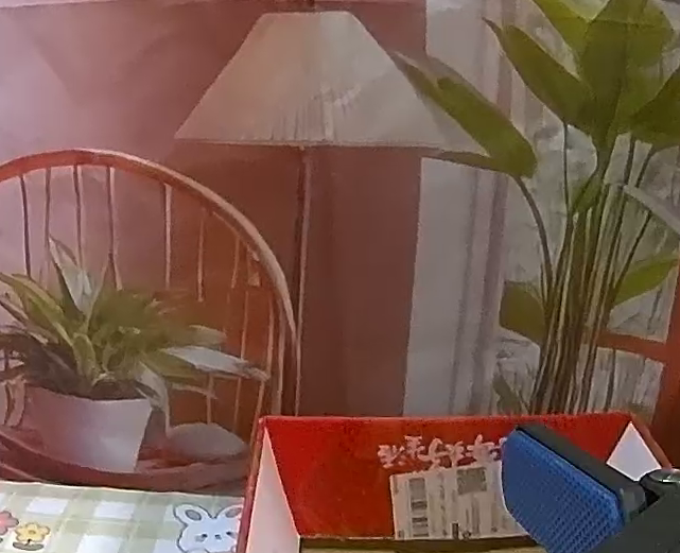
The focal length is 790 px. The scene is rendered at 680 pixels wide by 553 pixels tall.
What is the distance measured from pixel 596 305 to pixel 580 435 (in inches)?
7.88

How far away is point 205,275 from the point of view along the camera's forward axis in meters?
0.729

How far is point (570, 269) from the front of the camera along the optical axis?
0.751m

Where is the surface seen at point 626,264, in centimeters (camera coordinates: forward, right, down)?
(74.8, 28.2, -0.9)

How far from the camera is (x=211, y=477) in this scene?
0.799 m

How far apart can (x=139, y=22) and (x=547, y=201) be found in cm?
40.5

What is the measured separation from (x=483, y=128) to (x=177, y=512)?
1.435 feet

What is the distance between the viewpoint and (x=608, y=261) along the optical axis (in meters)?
0.748

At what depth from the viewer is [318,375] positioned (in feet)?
2.521

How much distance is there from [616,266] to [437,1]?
30.8 centimetres

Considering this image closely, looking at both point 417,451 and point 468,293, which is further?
point 468,293

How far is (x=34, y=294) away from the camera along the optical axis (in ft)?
2.439

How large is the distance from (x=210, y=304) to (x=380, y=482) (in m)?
0.242

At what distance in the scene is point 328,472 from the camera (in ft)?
1.996

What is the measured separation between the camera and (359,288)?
29.14 inches

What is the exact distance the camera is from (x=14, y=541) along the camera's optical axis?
0.620 metres

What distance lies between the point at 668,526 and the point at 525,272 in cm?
68.0

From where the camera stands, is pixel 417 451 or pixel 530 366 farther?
pixel 530 366

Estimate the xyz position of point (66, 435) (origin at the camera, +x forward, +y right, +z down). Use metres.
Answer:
(0.785, -0.282, 0.168)

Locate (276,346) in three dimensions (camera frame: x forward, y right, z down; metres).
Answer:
(0.755, -0.060, 0.067)
